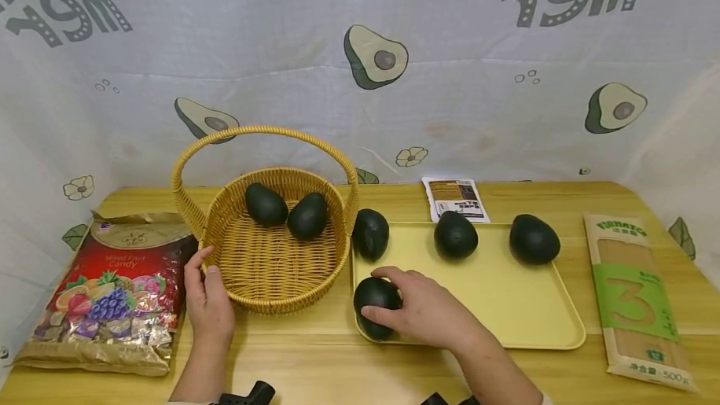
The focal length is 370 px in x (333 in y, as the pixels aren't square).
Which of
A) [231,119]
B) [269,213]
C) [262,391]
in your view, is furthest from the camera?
[269,213]

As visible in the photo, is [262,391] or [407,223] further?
[407,223]

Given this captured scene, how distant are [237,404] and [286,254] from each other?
0.25m

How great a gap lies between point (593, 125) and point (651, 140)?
0.11m

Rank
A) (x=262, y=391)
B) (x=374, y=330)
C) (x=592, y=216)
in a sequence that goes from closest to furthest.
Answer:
(x=262, y=391) → (x=374, y=330) → (x=592, y=216)

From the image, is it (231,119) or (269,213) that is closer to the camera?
(231,119)

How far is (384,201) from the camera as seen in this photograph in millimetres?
678

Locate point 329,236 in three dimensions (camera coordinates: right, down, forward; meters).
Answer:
(-0.052, 0.063, 0.626)

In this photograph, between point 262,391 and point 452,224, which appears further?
point 452,224

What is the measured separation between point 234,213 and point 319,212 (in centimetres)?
15.5

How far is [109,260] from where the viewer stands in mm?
518

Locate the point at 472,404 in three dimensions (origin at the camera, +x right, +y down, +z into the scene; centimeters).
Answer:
(11.5, 23.4, 41.3)

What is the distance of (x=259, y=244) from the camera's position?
0.60m

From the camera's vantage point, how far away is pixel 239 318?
1.718ft

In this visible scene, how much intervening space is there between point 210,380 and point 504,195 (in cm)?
57.4

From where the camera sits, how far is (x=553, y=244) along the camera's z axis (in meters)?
0.59

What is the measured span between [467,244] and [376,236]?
0.14 m

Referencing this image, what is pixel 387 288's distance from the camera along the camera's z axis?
1.692 feet

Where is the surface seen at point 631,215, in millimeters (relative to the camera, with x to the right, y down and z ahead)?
(436, 22, 668)

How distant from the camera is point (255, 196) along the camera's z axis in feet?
1.96

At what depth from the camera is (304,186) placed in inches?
25.36

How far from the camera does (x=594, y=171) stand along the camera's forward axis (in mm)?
719

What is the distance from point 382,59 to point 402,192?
0.936 ft
